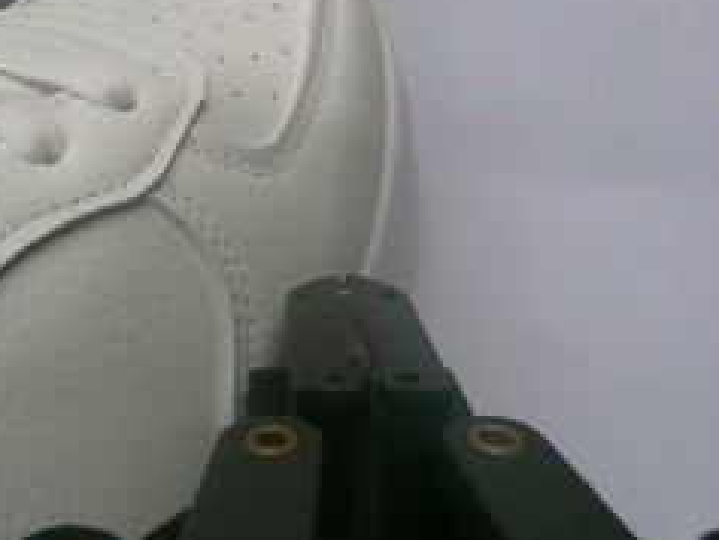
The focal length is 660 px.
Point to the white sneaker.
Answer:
(19, 307)

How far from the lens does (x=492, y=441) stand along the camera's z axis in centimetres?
6.9

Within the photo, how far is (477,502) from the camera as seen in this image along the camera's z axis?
0.061 metres

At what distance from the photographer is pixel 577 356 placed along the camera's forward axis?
14.3 centimetres

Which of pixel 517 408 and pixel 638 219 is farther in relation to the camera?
pixel 638 219

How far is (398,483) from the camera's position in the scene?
7.5cm

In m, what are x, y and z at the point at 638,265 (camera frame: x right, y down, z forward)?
(0.061, -0.001, 0.154)

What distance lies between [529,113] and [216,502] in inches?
5.96

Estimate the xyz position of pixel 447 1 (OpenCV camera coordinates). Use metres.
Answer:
(0.027, -0.084, 0.213)

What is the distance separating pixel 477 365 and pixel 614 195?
0.056 metres

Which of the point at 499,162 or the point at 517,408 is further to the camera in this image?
the point at 499,162

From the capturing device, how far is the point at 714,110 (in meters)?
0.178

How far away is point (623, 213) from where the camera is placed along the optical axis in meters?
0.162

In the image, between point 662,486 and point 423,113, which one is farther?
point 423,113

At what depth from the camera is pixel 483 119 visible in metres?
0.184

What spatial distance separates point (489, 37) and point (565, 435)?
122mm

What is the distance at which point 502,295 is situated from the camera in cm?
15.3

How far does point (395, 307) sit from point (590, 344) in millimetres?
66
